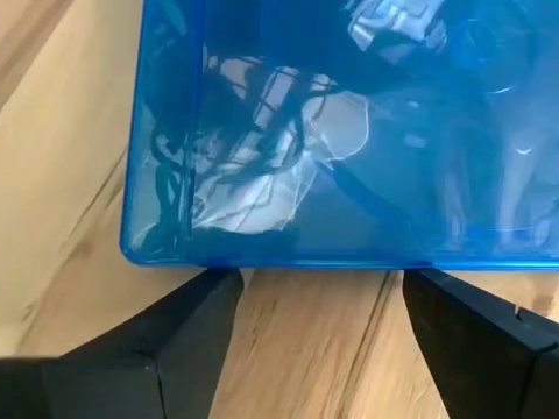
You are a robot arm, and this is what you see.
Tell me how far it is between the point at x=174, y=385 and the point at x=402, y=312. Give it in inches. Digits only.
2.5
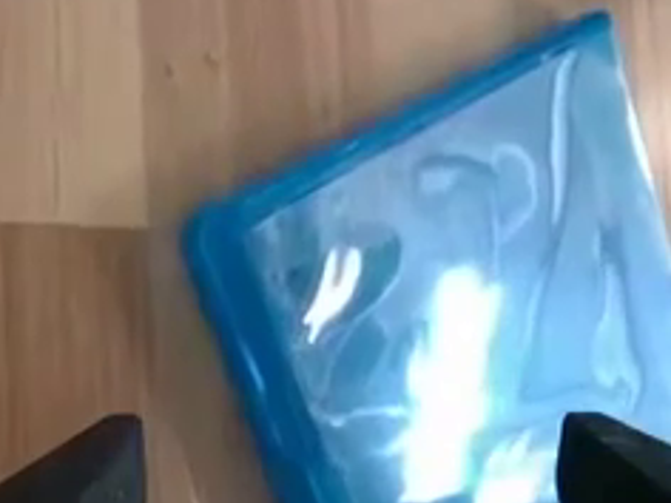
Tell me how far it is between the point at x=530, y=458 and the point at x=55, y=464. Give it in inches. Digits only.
4.9
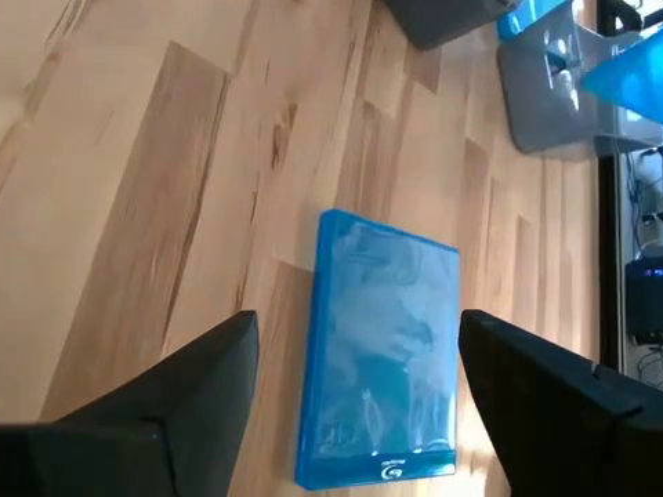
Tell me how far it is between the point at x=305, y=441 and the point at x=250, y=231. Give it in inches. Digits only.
5.1
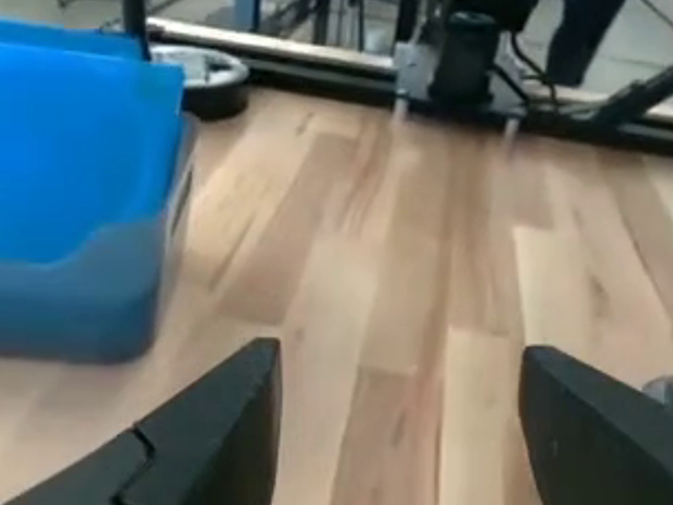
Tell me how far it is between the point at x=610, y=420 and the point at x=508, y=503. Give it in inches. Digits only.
9.1
